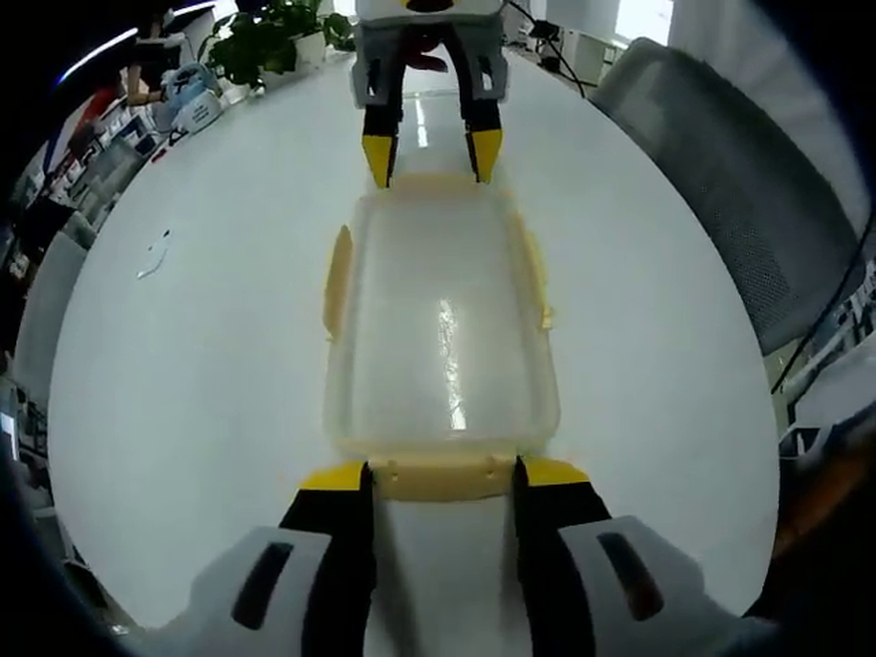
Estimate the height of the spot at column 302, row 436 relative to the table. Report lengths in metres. Its height is 0.000 m.
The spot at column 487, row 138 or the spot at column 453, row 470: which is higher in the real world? The spot at column 487, row 138 is higher.
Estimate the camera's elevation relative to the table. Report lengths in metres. It's 0.138 m up.
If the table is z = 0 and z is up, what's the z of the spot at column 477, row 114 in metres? Its height is 0.055 m.
